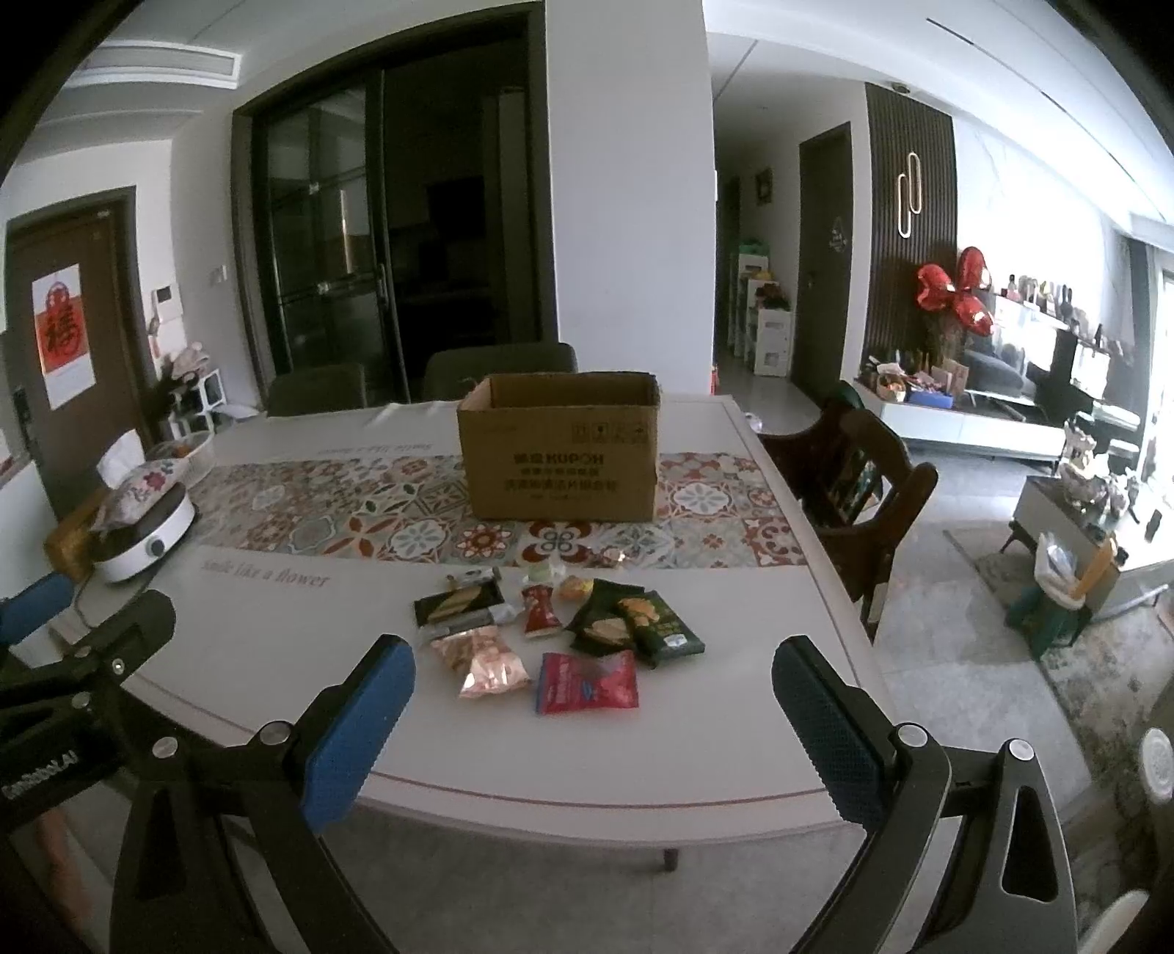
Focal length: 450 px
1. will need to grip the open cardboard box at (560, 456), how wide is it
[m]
0.227 metres
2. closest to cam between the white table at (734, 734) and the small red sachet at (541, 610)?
the white table
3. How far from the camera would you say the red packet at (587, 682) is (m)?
0.342 metres
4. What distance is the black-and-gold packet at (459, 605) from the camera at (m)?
0.426 metres
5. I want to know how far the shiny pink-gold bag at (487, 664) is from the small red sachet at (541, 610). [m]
0.085 metres
